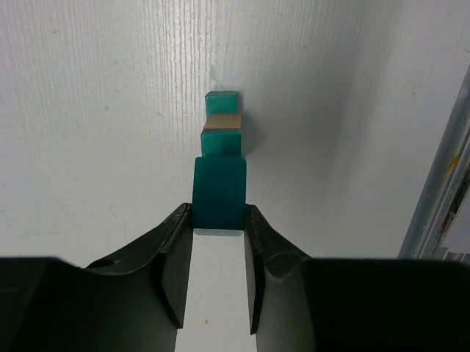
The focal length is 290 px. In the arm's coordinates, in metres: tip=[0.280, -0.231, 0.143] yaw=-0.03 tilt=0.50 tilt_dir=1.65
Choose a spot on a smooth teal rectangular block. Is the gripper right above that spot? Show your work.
Smooth teal rectangular block: at (224, 142)
Going straight down, the gripper lands at: (219, 211)
Error right in the image ≈ -0.001 m
Error up in the image ≈ 0.025 m
Image right, in the arm's axes = (cos(yaw), sin(yaw)) = (cos(-0.03), sin(-0.03)) = (1.000, -0.030)
Image up, in the arm's axes = (-sin(yaw), cos(yaw)) = (0.030, 1.000)
Move = error right × image right + error up × image up = -0.001 × (1.000, -0.030) + 0.025 × (0.030, 1.000) = (0.000, 0.025) m
Target = tip + move = (0.280, -0.231) + (0.000, 0.025) = (0.280, -0.206) m
Distance to move = √(0.000² + 0.025²) = 0.025 m
Lined up (within 0.02 m)? 0.025 ≥ 0.02, so no
